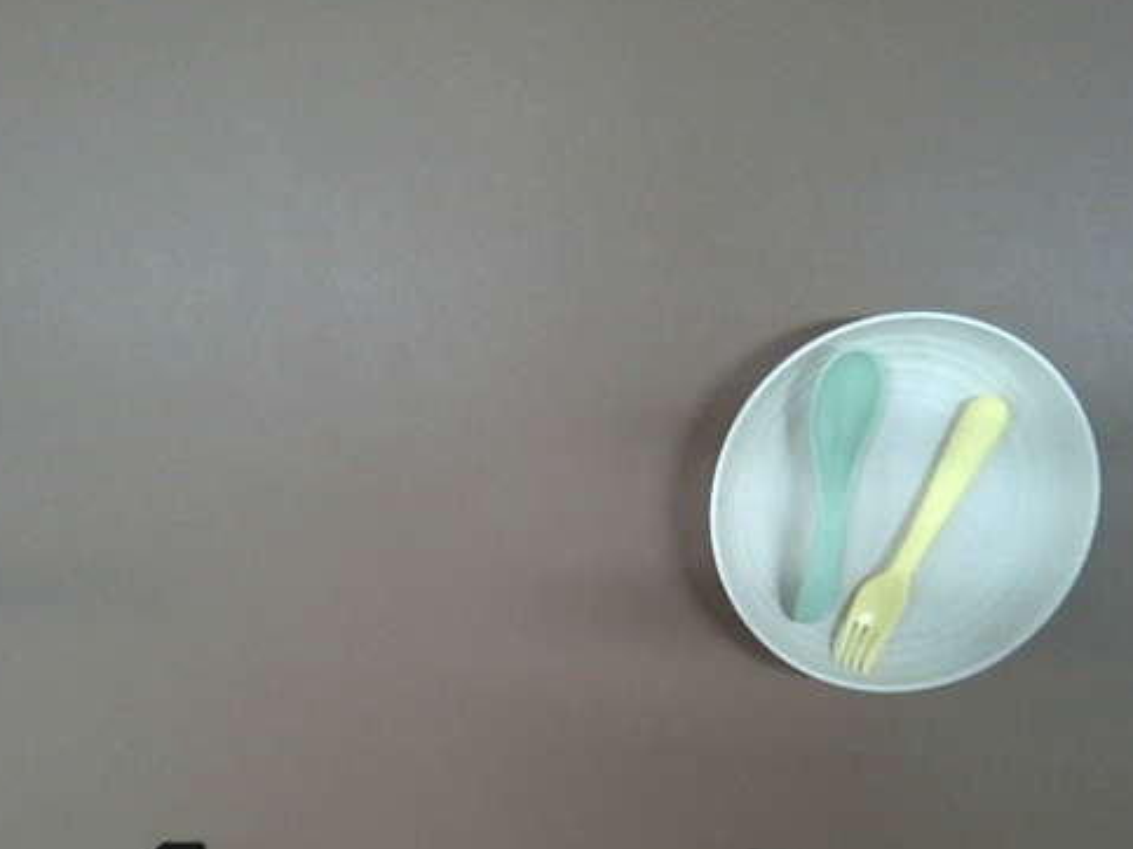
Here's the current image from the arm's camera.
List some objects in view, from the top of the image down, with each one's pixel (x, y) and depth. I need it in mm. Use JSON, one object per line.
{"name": "mint green spoon", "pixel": [847, 397], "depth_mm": 468}
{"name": "white plate", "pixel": [1021, 538], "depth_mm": 492}
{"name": "yellow fork", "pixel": [878, 606], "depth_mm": 498}

